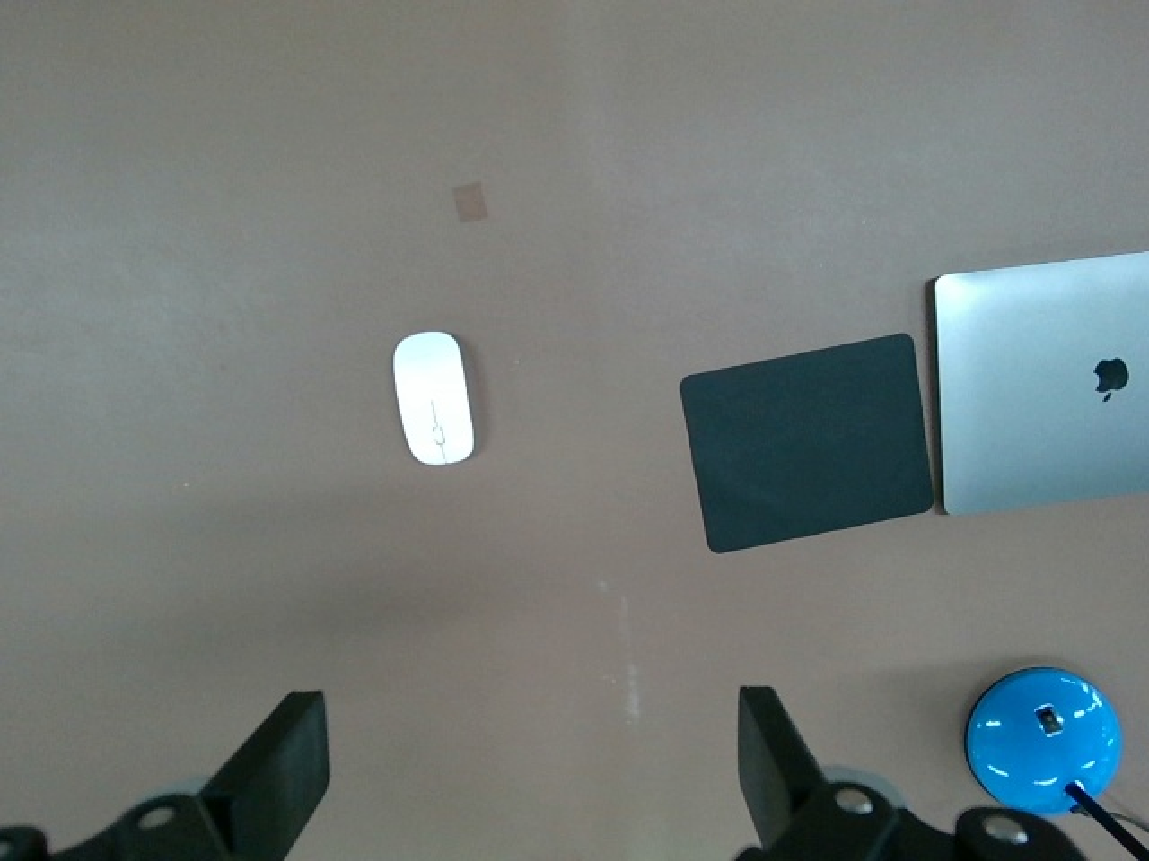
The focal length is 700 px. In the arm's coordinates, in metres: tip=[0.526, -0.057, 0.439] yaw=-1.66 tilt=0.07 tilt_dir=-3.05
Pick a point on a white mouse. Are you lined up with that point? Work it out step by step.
White mouse: pixel (428, 357)
Where the gripper would land: (561, 429)
Gap right in the image ≈ -0.109 m
Gap up in the image ≈ 0.065 m
Image right, in the arm's axes = (cos(yaw), sin(yaw)) = (cos(-1.66), sin(-1.66)) = (-0.089, -0.996)
Image up, in the arm's axes = (-sin(yaw), cos(yaw)) = (0.996, -0.089)
Move = gap right · image right + gap up · image up = -0.109 · (-0.089, -0.996) + 0.065 · (0.996, -0.089) = (0.074, 0.103) m
Goal = tip + move = (0.526, -0.057) + (0.074, 0.103) = (0.600, 0.046) m
Distance to move = √(0.074² + 0.103²) = 0.127 m
Lined up (within 0.02 m)? 0.127 ≥ 0.02, so no
